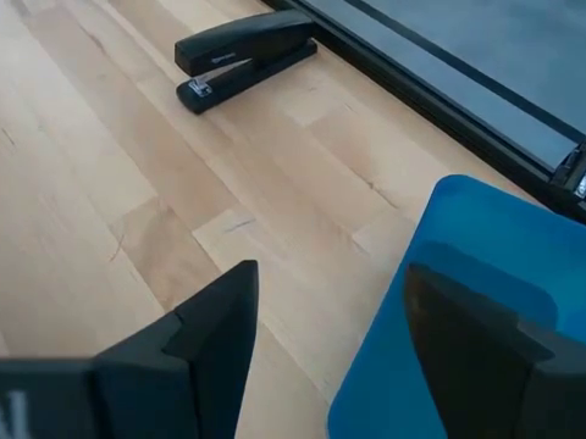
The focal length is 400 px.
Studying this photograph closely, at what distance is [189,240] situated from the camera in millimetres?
297

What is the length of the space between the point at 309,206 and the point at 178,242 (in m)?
0.105

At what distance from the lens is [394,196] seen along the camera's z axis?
12.77 inches

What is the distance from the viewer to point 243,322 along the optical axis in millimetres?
90

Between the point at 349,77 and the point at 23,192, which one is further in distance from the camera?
the point at 349,77

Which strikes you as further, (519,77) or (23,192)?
(519,77)

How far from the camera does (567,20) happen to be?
1.926 meters

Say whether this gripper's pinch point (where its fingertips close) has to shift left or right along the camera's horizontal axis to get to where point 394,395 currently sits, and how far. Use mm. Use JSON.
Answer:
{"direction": "right", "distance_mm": 52}

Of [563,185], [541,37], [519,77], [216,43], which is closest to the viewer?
[563,185]

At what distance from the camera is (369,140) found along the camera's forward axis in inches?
14.05

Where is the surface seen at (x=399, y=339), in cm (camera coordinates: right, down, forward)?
(7.0, 7.9, 25.8)

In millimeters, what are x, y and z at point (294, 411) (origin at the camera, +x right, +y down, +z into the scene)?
(1, 115, 237)

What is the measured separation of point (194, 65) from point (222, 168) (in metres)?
0.091

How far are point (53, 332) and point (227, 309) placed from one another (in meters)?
0.237

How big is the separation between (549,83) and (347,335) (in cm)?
188.7

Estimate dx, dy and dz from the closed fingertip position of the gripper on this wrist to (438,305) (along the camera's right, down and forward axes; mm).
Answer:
(21, 0, -25)

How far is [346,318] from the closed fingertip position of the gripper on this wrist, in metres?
0.169

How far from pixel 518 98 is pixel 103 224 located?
1.786 meters

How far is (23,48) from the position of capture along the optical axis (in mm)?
415

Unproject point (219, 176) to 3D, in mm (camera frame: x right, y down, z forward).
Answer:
(-62, -36, 330)

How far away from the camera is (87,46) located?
1.375 ft

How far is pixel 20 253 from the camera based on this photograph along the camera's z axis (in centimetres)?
28.7

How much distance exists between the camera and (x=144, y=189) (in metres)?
0.321

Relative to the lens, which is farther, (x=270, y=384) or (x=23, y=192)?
(x=23, y=192)

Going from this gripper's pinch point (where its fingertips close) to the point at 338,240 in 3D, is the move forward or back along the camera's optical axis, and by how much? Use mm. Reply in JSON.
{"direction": "forward", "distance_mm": 191}

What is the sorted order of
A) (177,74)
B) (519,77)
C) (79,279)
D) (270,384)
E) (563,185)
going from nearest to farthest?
(270,384) < (79,279) < (563,185) < (177,74) < (519,77)

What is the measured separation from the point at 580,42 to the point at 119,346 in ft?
7.867
